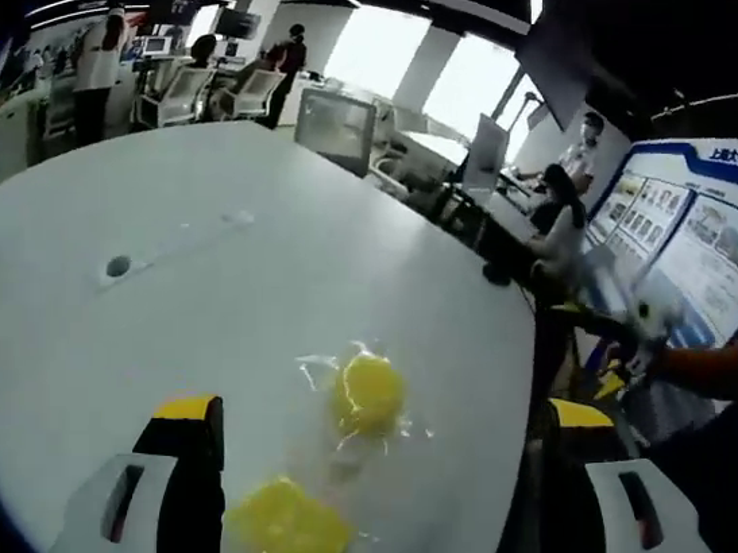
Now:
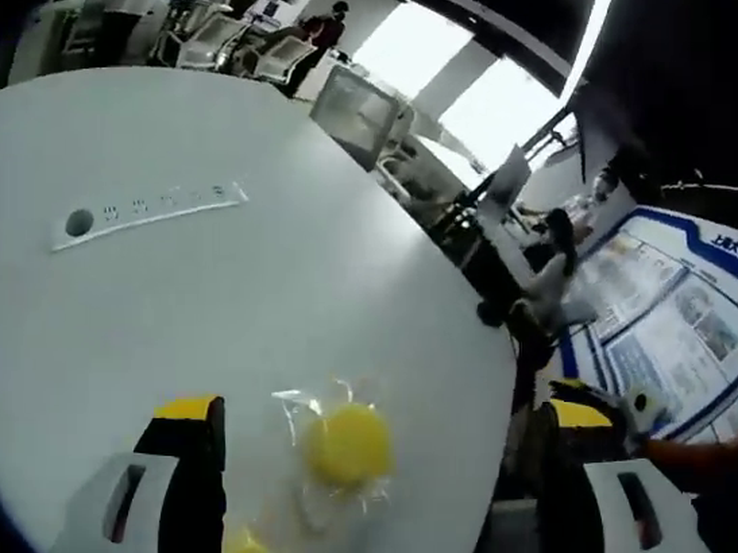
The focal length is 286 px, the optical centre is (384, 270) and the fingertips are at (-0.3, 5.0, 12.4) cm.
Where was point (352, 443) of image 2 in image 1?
[367, 389]
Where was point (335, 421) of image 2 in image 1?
[350, 373]
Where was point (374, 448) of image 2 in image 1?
[386, 388]
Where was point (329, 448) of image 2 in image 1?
[348, 396]
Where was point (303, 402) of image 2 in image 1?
[321, 362]
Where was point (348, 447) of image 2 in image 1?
[364, 393]
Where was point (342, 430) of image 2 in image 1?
[356, 380]
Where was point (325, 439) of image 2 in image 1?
[343, 388]
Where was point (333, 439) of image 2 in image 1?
[350, 387]
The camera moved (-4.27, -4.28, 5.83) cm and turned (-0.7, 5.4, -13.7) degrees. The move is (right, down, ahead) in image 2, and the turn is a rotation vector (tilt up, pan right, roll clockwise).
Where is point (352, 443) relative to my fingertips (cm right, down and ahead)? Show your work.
Match in image 1: (367, 389)
Lens distortion: too large to triangulate
Depth: about 21.3 cm
Right of the camera: about -2.7 cm
Down from the camera: about 14.9 cm
Offset = (right, down, depth) - fingertips = (-2.7, 14.9, 21.3) - (-0.3, 5.0, 12.4) = (-2.4, 9.9, 8.9) cm
Between the fingers? no
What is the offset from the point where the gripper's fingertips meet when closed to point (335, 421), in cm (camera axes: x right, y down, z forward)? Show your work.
Match in image 1: (350, 373)
Lens distortion: too large to triangulate
Depth: about 21.9 cm
Right of the camera: about -4.2 cm
Down from the camera: about 13.0 cm
Offset = (right, down, depth) - fingertips = (-4.2, 13.0, 21.9) - (-0.3, 5.0, 12.4) = (-3.9, 8.0, 9.5) cm
Between the fingers? no
